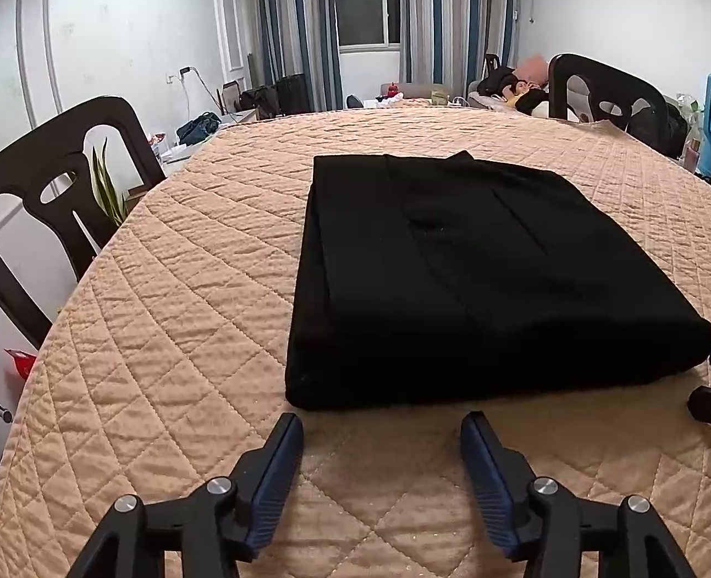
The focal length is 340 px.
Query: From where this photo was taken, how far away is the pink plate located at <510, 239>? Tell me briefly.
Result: This image doesn't seem to have a pink plate in it.
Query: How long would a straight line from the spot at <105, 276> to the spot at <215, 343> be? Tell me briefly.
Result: Just about 15.5 centimetres.
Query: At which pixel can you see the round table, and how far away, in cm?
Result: <165, 337>, 16.7 centimetres
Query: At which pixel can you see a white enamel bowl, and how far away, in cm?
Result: I'd need a view that shows the white enamel bowl, and this one doesn't.
